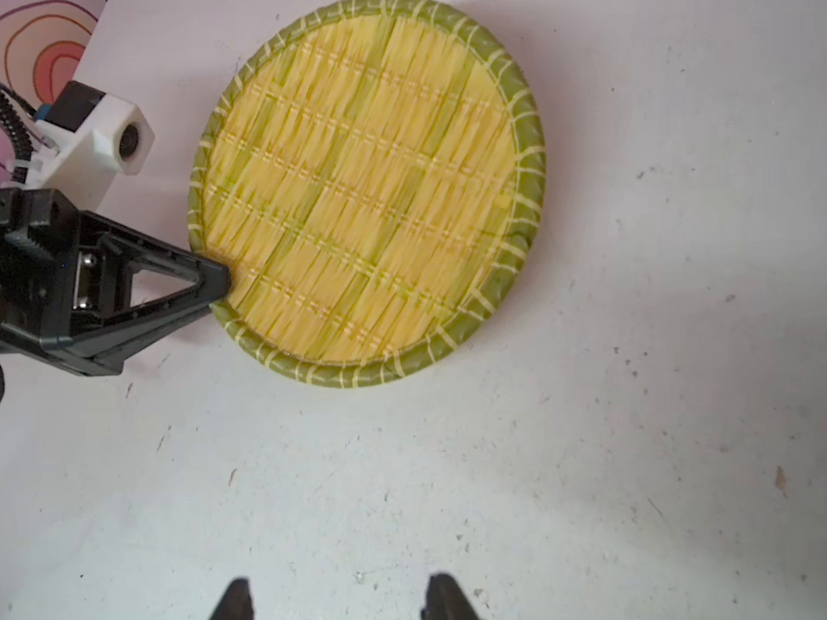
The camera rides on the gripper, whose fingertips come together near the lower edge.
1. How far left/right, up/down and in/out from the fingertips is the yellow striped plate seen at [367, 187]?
0.9 centimeters right, 1.8 centimeters up, 20.8 centimeters forward
